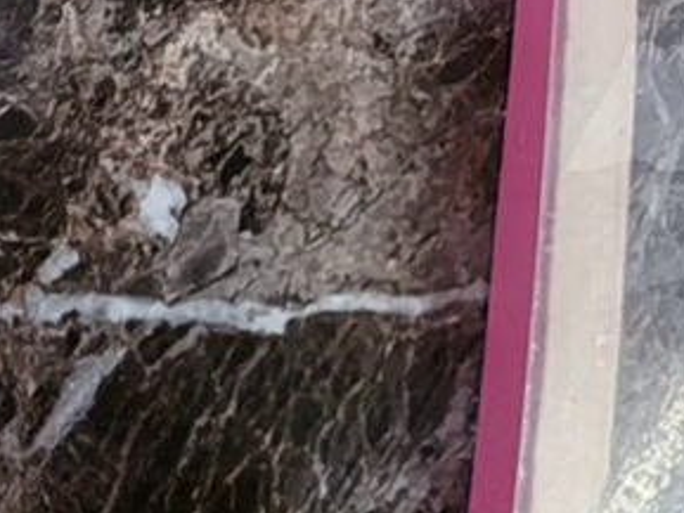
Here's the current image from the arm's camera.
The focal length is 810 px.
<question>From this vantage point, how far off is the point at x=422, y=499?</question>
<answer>132 mm</answer>
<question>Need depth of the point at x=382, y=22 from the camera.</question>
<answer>137 mm</answer>
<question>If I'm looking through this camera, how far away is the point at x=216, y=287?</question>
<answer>125 mm</answer>
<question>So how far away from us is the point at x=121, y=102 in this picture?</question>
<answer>123 mm</answer>
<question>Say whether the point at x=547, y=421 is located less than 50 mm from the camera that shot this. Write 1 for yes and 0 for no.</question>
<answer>0</answer>
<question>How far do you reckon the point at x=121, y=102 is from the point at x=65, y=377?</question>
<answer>43 mm</answer>
